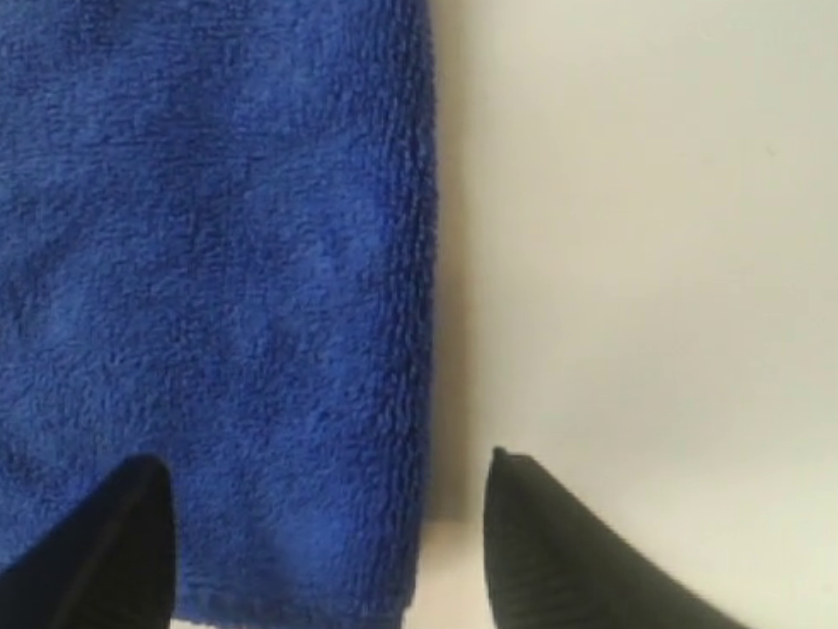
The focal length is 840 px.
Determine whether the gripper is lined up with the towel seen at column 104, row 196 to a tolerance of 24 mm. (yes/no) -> no
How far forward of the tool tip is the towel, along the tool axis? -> Along where the gripper points, the separation between its tips and the towel is 30 mm.
